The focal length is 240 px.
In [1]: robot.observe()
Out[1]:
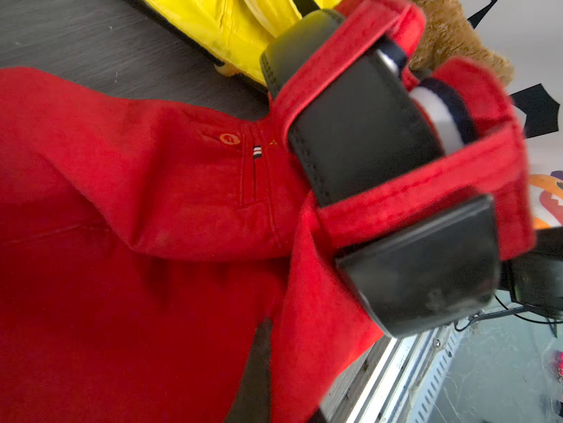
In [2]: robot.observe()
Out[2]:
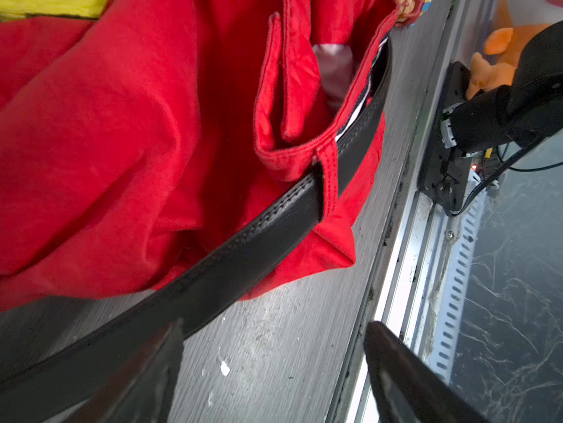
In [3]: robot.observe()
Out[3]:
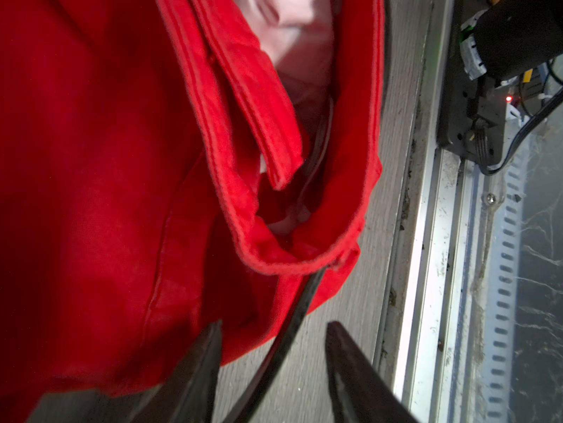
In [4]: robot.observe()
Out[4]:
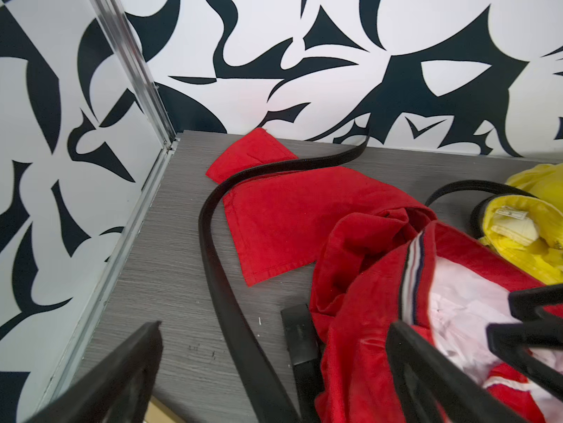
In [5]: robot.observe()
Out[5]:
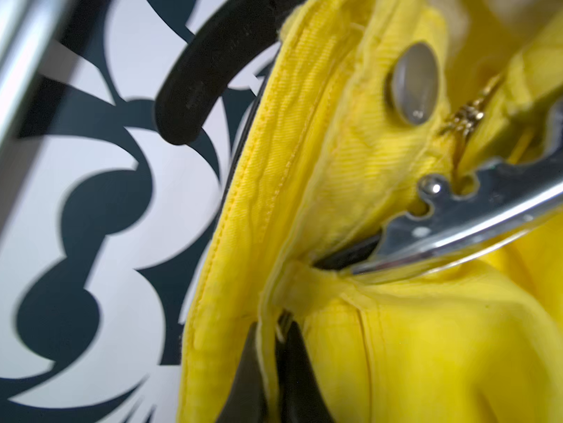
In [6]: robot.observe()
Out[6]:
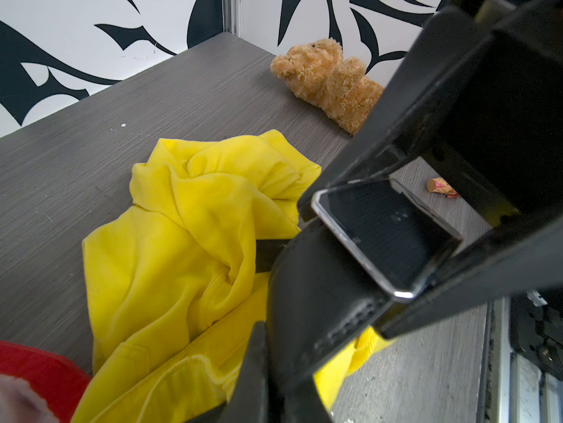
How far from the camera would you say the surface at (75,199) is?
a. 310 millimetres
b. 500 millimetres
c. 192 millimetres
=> a.
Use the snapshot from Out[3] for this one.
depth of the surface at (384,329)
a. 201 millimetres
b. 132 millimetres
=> a.
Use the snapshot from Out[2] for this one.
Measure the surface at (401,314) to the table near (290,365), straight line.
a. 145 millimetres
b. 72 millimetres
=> a.
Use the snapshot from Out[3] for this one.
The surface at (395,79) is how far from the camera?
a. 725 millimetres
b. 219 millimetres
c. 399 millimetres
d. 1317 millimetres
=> b.
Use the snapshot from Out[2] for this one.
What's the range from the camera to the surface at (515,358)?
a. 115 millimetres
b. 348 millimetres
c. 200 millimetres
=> b.
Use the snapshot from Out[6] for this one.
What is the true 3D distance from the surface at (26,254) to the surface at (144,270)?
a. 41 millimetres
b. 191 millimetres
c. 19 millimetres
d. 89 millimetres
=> b.
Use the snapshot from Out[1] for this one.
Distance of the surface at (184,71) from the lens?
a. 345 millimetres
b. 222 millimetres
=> b.
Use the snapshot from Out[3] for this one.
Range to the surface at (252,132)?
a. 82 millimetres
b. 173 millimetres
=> a.
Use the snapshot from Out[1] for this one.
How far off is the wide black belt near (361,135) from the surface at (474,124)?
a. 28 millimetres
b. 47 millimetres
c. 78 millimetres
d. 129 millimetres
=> a.
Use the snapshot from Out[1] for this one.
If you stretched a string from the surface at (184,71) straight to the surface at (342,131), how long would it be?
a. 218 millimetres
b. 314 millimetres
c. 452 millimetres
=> a.
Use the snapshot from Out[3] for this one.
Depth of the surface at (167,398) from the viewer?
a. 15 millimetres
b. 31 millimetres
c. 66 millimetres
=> c.
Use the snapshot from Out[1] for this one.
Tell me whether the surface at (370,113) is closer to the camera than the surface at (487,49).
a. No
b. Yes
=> b.
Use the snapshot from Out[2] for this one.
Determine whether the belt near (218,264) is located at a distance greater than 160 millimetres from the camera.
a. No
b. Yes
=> a.
